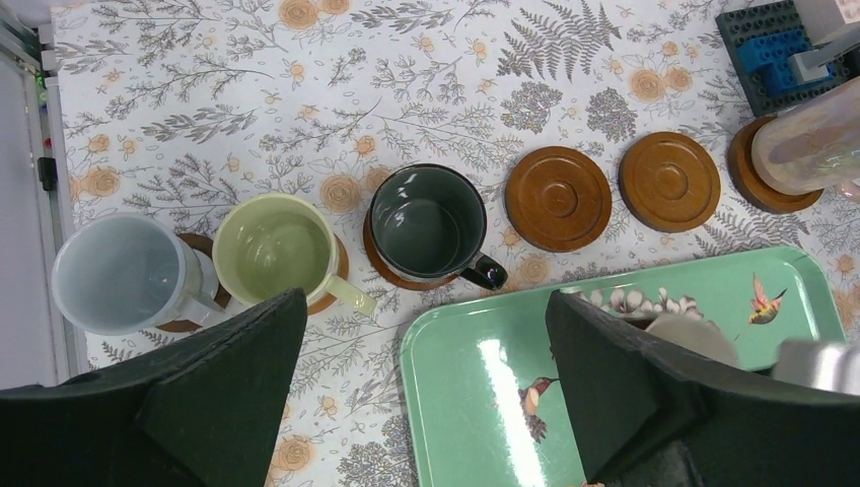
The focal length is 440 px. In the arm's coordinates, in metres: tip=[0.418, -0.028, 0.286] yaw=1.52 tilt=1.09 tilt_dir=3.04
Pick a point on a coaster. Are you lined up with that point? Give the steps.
Coaster: pixel (557, 190)
Going straight down, the gripper lands at: (399, 328)
Gap right in the picture ≈ 0.157 m
Gap up in the picture ≈ 0.140 m
Picture right, in the arm's axes = (cos(yaw), sin(yaw)) = (cos(1.52), sin(1.52)) = (0.051, 0.999)
Picture up, in the arm's axes = (-sin(yaw), cos(yaw)) = (-0.999, 0.051)
Move = gap right × picture right + gap up × picture up = 0.157 × (0.051, 0.999) + 0.140 × (-0.999, 0.051) = (-0.132, 0.164) m
New position = tip + move = (0.418, -0.028) + (-0.132, 0.164) = (0.286, 0.136) m
Distance to move = √((-0.132)² + 0.164²) = 0.211 m
Lined up (within 0.02 m)? 0.211 ≥ 0.02, so no
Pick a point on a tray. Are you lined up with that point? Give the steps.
Tray: pixel (476, 355)
Going straight down, the gripper lands at: (399, 328)
Gap right in the picture ≈ 0.072 m
Gap up in the picture ≈ -0.024 m
Picture right, in the arm's axes = (cos(yaw), sin(yaw)) = (cos(1.52), sin(1.52)) = (0.051, 0.999)
Picture up, in the arm's axes = (-sin(yaw), cos(yaw)) = (-0.999, 0.051)
Move = gap right × picture right + gap up × picture up = 0.072 × (0.051, 0.999) + (-0.024) × (-0.999, 0.051) = (0.028, 0.071) m
New position = tip + move = (0.418, -0.028) + (0.028, 0.071) = (0.446, 0.043) m
Distance to move = √(0.028² + 0.071²) = 0.076 m
Lined up (within 0.02 m)? 0.076 ≥ 0.02, so no
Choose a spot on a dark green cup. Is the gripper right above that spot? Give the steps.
Dark green cup: pixel (428, 213)
Going straight down, the gripper lands at: (399, 328)
Gap right in the picture ≈ 0.024 m
Gap up in the picture ≈ 0.108 m
Picture right, in the arm's axes = (cos(yaw), sin(yaw)) = (cos(1.52), sin(1.52)) = (0.051, 0.999)
Picture up, in the arm's axes = (-sin(yaw), cos(yaw)) = (-0.999, 0.051)
Move = gap right × picture right + gap up × picture up = 0.024 × (0.051, 0.999) + 0.108 × (-0.999, 0.051) = (-0.107, 0.029) m
New position = tip + move = (0.418, -0.028) + (-0.107, 0.029) = (0.311, 0.001) m
Distance to move = √((-0.107)² + 0.029²) = 0.111 m
Lined up (within 0.02 m)? 0.111 ≥ 0.02, so no
